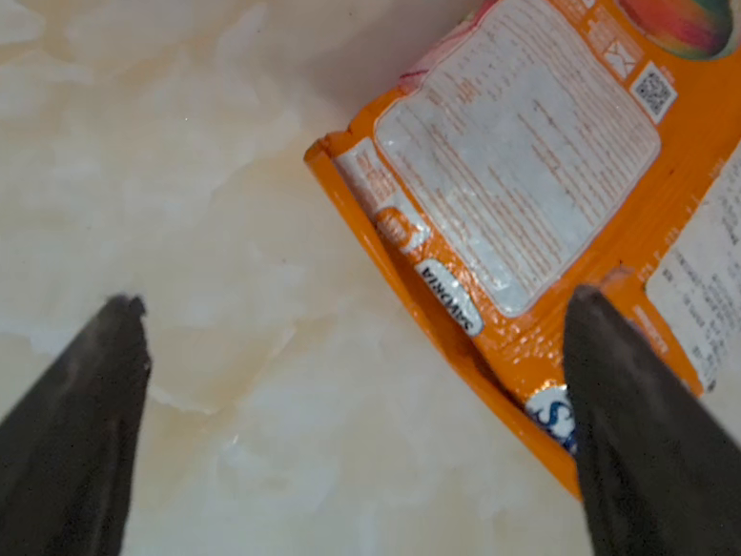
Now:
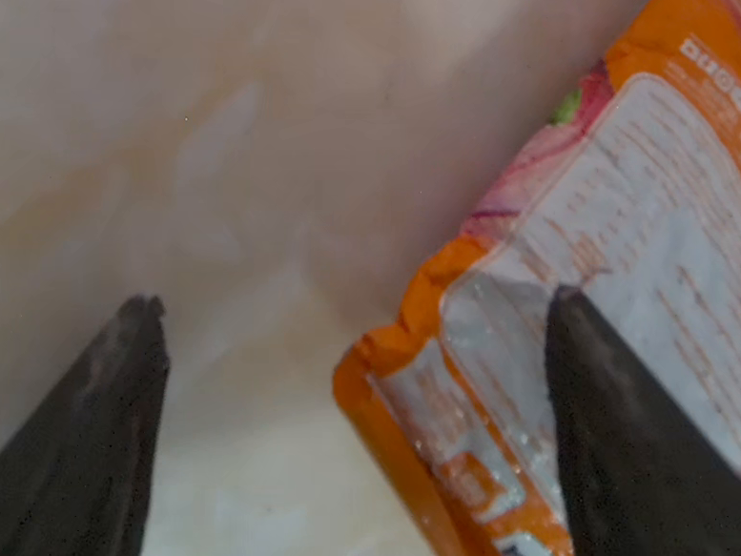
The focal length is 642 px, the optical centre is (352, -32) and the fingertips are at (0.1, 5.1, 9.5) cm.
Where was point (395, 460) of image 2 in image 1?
[346, 207]
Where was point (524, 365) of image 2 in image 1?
[426, 156]
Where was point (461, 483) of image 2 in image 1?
[390, 226]
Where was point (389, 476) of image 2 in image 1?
[344, 217]
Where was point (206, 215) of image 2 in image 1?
[236, 77]
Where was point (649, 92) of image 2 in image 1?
out of view
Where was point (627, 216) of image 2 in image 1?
[496, 68]
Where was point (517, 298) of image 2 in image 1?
[422, 117]
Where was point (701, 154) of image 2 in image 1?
[554, 32]
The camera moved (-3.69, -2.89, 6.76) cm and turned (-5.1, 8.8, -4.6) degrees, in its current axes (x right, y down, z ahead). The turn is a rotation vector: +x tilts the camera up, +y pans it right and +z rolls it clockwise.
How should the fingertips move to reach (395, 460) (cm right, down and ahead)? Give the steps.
Match in image 1: (346, 207)
Lens distortion: small
With the camera's turn undone = (346, 207) rotated by (5.1, -8.8, 4.6) degrees = (231, 142)
Disparity in y = 142 - 460 = -318 px
Pixels from centre = 142 - (-32) = 174 px
Depth = (focal length * move down - pixels from centre * move ahead) / disparity = (642 * (-2.89) - 174 * 6.76) / (-318) = (-1855.38 - 1176.24) / (-318) = -3031.62 / (-318) = 9.5 cm
Right of the camera ≈ 0.6 cm
Down from the camera ≈ 6.8 cm
Offset = (right, down, depth) - fingertips = (0.6, 6.8, 9.5) - (0.1, 5.1, 9.5) = (0.5, 1.7, 0.0) cm
Would closing now pinch that exact spot? maybe
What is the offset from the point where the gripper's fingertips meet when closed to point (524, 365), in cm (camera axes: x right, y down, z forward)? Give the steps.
Match in image 1: (426, 156)
Lens distortion: small
With the camera's turn undone = (426, 156) rotated by (5.1, -8.8, 4.6) degrees = (314, 96)
Disparity in y = 96 - 365 = -269 px
Pixels from centre = 96 - (-32) = 128 px
Depth = (focal length * move down - pixels from centre * move ahead) / disparity = (642 * (-2.89) - 128 * 6.76) / (-269) = (-1855.38 - 865.28) / (-269) = -2720.66 / (-269) = 10.1 cm
Right of the camera ≈ 2.7 cm
Down from the camera ≈ 5.8 cm
Offset = (right, down, depth) - fingertips = (2.7, 5.8, 10.1) - (0.1, 5.1, 9.5) = (2.6, 0.7, 0.6) cm
Would closing now pinch that exact spot? maybe
